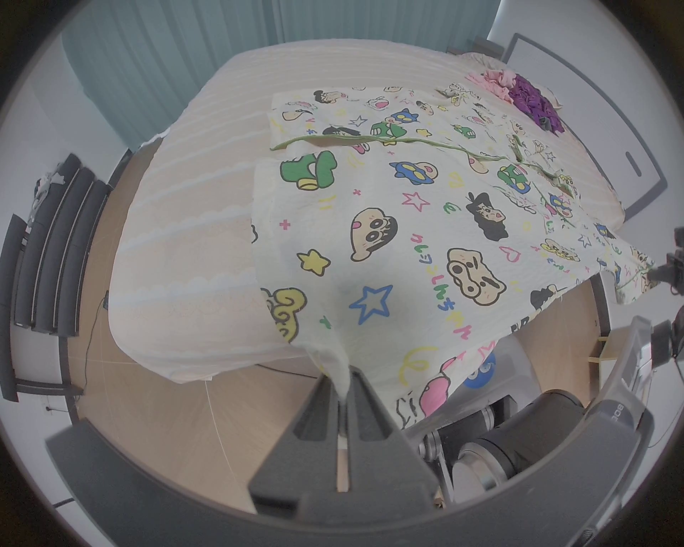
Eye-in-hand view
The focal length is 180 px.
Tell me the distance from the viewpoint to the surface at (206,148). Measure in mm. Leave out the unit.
219
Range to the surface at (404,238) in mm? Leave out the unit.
127
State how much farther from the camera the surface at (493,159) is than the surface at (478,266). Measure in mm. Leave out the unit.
86
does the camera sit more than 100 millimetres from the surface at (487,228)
yep
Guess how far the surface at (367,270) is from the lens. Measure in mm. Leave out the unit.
117
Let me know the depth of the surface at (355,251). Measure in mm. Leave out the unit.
125
